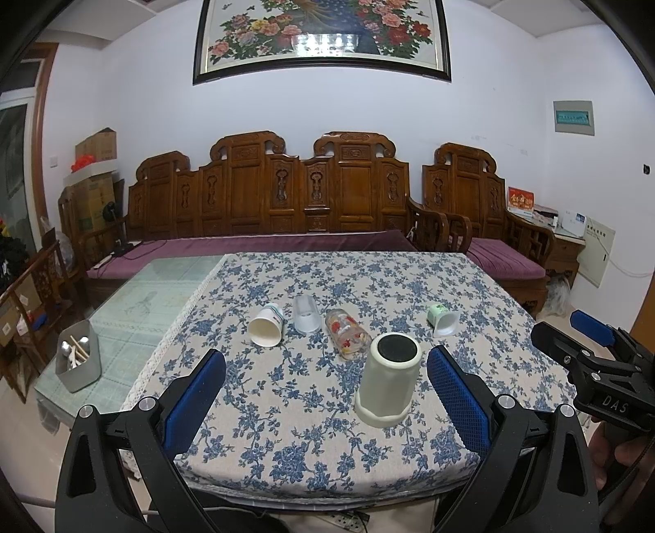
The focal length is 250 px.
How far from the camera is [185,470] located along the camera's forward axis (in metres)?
0.24

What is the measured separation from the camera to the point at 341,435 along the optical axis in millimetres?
323

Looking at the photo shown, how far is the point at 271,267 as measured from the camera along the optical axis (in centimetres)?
84.2

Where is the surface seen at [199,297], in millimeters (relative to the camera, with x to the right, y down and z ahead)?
(-371, 55, 664)

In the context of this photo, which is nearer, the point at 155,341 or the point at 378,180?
the point at 155,341

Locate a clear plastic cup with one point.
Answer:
[306, 315]

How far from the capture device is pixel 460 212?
5.064ft

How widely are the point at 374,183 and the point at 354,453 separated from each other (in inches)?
59.40

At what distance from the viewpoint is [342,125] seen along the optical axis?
141.2 cm

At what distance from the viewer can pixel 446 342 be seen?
503 mm

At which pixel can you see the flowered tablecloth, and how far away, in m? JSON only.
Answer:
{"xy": [287, 431], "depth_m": 0.328}

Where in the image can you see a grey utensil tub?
(78, 361)

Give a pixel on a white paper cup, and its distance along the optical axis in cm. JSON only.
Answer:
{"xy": [266, 326], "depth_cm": 48.5}

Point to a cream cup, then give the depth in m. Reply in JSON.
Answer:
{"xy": [389, 381], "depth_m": 0.291}

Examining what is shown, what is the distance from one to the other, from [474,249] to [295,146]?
4.183 ft

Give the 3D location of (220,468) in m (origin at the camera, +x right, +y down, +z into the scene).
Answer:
(-0.150, 0.268, 0.256)

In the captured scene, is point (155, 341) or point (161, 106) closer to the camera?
point (155, 341)

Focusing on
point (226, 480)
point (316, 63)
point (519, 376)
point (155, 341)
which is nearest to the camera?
point (226, 480)

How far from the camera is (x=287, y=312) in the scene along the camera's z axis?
0.61 m

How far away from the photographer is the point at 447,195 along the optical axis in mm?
1519

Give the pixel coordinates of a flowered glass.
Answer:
(348, 334)

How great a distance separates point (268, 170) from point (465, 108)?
1.48 metres

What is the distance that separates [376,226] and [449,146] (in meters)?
0.79
